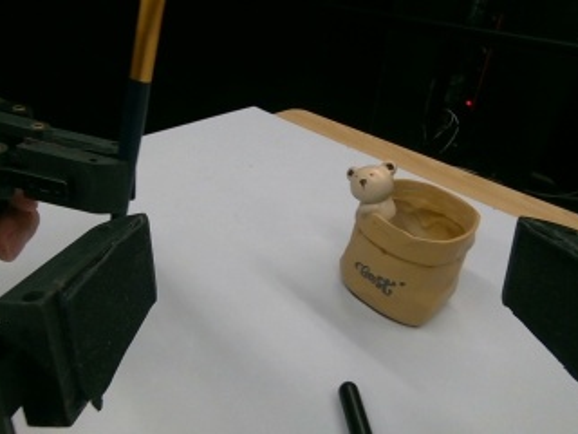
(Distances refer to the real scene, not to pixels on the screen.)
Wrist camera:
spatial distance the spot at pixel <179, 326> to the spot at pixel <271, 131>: 35.9 cm
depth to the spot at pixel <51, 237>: 34.4 cm
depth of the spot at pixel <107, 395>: 22.5 cm
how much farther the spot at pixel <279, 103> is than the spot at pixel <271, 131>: 98.0 cm
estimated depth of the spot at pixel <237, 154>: 49.7 cm
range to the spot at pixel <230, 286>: 30.1 cm
